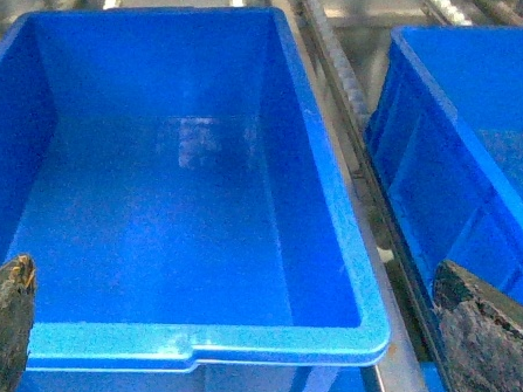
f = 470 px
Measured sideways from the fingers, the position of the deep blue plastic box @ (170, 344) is 0.9 in to the left.
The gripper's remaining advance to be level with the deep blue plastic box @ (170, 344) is 4.0 in.
